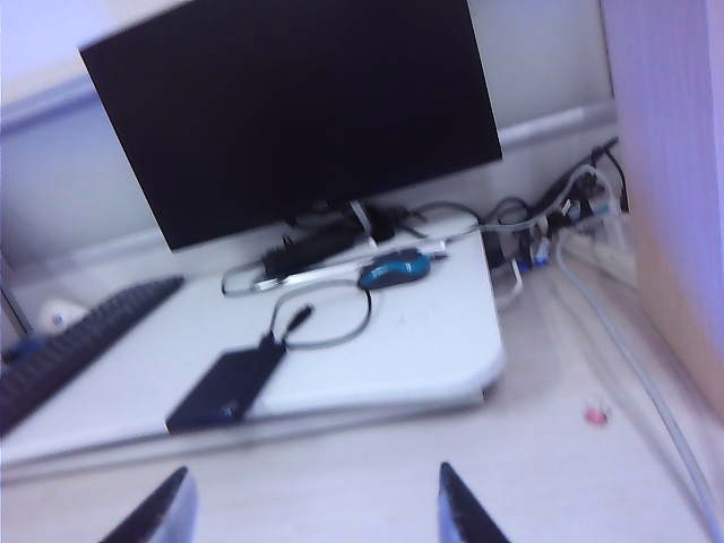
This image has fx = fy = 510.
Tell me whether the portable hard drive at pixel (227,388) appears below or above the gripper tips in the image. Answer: above
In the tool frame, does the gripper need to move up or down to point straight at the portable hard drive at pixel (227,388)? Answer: down
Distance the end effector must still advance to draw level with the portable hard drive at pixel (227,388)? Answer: 30.5 centimetres
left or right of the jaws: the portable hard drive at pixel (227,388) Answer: left
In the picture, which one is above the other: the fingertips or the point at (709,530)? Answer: the fingertips
